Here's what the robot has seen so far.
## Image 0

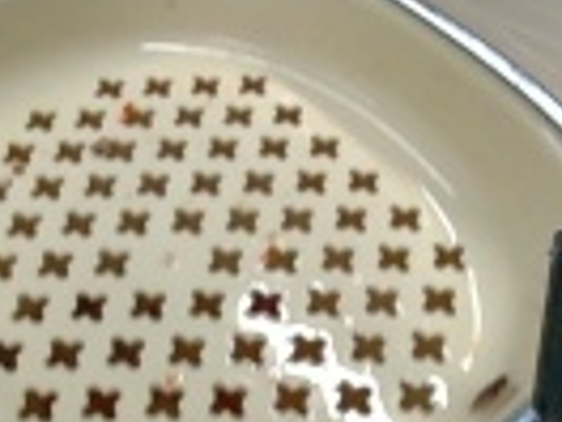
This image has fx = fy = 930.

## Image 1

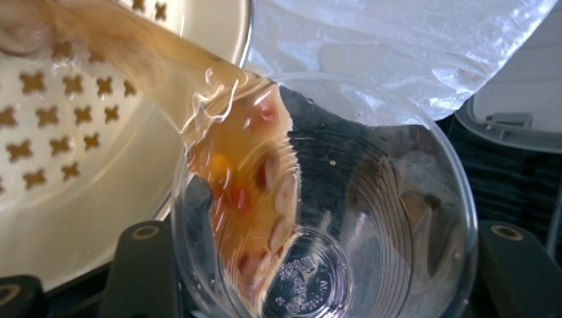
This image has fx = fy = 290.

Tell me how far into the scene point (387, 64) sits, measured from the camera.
Around 167 mm.
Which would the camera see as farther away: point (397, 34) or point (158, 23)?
The more distant is point (397, 34).
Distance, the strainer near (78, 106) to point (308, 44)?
My estimate is 128 mm.
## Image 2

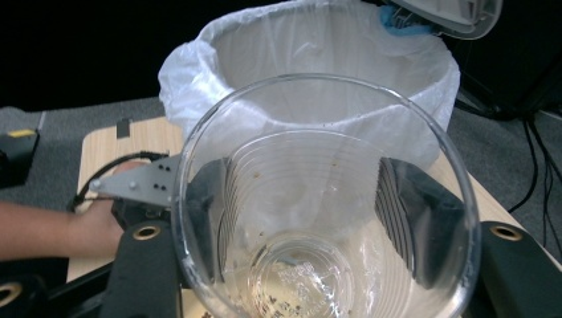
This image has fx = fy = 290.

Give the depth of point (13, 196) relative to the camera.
It's about 1114 mm away.
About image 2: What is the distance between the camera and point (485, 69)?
1490 mm from the camera.
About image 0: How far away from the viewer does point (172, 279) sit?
That's 180 mm.
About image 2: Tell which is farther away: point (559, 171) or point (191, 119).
Point (559, 171) sits farther back.
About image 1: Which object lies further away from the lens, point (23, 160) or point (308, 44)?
Point (308, 44), it's more distant.
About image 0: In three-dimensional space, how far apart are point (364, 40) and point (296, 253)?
Best guess: 53 mm.
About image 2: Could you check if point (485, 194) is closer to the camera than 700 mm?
yes
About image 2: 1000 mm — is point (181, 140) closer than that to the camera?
yes
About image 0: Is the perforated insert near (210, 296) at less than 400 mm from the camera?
yes
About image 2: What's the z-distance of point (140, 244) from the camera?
I'd estimate 66 mm.
